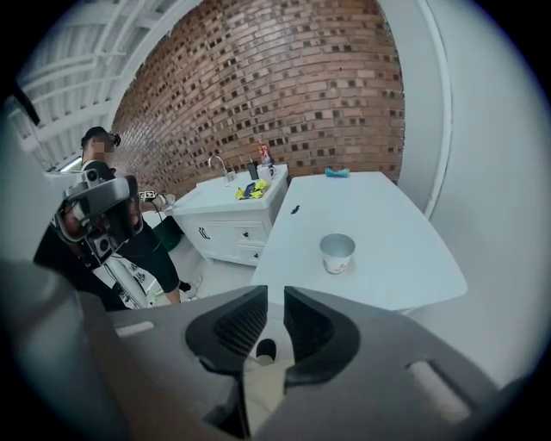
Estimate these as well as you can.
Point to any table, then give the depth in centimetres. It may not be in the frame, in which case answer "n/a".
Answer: (x=379, y=225), 37.9 cm
